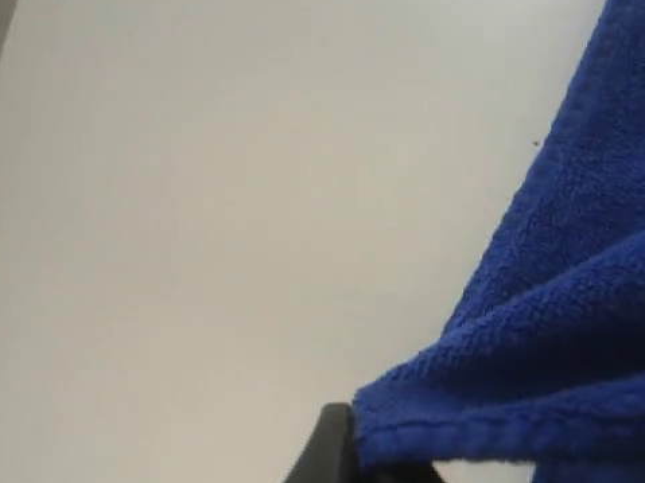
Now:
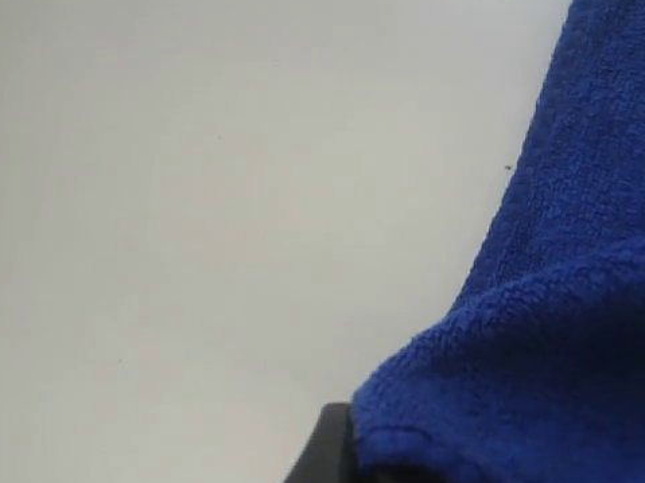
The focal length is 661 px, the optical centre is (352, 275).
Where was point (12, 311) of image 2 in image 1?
[58, 341]
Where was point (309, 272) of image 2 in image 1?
[338, 305]
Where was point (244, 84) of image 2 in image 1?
[275, 130]
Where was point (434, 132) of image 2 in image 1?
[453, 177]
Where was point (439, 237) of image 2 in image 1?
[460, 274]
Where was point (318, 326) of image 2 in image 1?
[348, 356]
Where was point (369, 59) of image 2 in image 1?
[392, 109]
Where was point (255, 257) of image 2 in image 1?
[288, 291]
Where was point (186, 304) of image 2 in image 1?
[223, 335]
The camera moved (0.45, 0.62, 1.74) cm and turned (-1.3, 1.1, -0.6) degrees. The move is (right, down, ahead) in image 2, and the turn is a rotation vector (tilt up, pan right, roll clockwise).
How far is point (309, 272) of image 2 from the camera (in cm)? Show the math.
In image 1: (338, 305)
Lens distortion: small
Without the rotation = (338, 305) rotated by (1.3, -1.1, 0.6) degrees = (325, 290)
Disparity in y = 290 - 272 = 18 px
Pixels from centre = 290 - 275 = 15 px
Depth = (focal length * move down - pixels from centre * move ahead) / disparity = (661 * 0.62 - 15 * 1.74) / 18 = (409.82 - 26.1) / 18 = 383.72 / 18 = 21.3 cm
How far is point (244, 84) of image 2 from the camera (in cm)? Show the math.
In image 1: (275, 130)
Lens distortion: small
Without the rotation = (275, 130) rotated by (1.3, -1.1, 0.6) degrees = (263, 113)
Disparity in y = 113 - 84 = 29 px
Pixels from centre = 113 - 275 = -162 px
Depth = (focal length * move down - pixels from centre * move ahead) / disparity = (661 * 0.62 - (-162) * 1.74) / 29 = (409.82 - (-281.88)) / 29 = 691.7 / 29 = 23.9 cm
